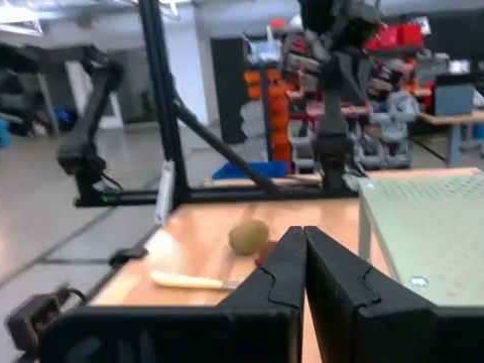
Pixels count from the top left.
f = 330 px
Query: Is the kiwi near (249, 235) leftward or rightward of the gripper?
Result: left
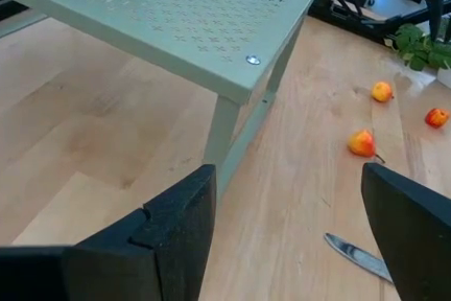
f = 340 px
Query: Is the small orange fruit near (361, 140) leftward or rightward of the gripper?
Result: right
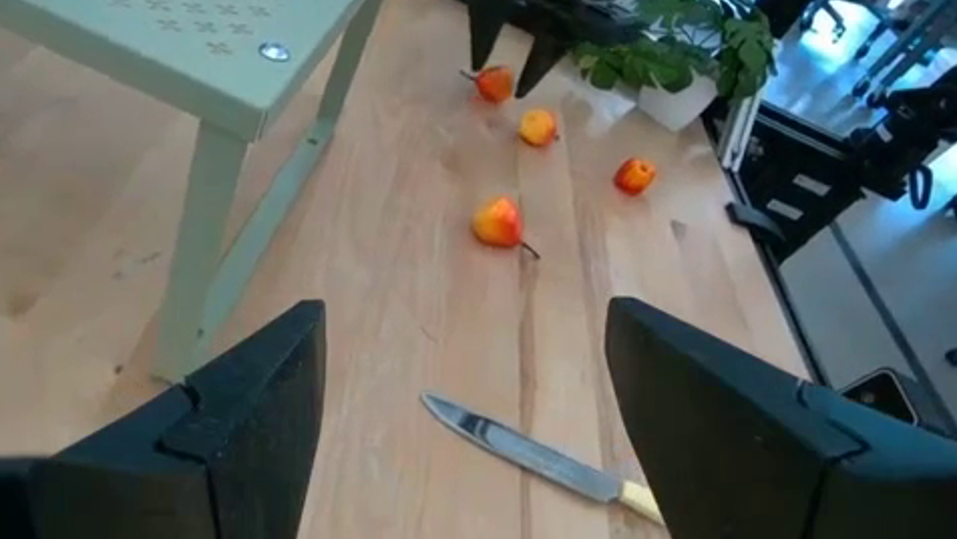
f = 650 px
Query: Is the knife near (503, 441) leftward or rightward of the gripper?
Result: right
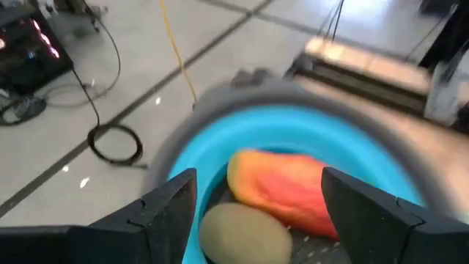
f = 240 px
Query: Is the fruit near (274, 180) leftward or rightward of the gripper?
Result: right
